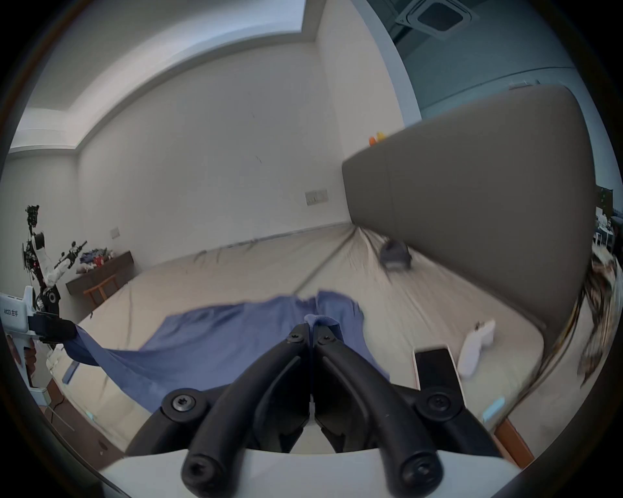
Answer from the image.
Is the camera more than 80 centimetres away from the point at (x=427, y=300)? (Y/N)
N.
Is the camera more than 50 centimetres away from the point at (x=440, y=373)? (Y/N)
N.
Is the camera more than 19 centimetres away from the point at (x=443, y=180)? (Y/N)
Y.
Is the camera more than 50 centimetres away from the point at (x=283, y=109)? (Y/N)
Y.
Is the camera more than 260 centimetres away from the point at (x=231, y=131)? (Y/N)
N.
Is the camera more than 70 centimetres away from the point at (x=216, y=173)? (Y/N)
Y.
